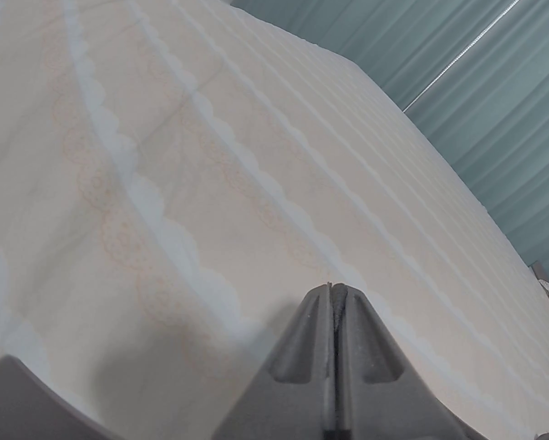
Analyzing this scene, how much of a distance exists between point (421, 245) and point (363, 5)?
59.24 inches

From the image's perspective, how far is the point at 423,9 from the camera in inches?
30.59

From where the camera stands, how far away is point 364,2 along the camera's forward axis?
0.950 metres

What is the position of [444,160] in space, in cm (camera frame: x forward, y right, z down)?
(78.1, 68.5, -22.2)

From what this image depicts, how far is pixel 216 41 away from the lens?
25.1 centimetres

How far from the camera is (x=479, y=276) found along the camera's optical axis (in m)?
0.301

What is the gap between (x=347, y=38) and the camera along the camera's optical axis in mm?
1112

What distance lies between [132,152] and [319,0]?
1.707 meters

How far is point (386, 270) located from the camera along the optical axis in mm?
187

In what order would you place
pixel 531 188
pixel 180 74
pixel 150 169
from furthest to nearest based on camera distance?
pixel 531 188, pixel 180 74, pixel 150 169

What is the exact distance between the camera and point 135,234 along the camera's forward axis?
0.353 ft

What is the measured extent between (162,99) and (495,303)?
511 millimetres

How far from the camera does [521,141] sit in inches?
29.41

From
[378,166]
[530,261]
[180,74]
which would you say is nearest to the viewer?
[180,74]

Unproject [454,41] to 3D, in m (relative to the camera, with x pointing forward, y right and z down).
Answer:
(0.755, 0.900, -0.907)

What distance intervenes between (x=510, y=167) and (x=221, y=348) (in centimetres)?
149.7

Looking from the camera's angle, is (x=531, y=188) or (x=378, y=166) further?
(x=531, y=188)

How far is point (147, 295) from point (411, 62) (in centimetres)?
145.1

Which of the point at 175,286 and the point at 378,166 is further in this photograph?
the point at 378,166

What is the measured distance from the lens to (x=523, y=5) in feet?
1.359

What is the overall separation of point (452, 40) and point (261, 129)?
135.3cm

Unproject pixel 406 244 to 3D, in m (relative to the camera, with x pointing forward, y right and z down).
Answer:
(0.228, 0.137, 0.031)

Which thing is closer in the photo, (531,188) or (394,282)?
(394,282)
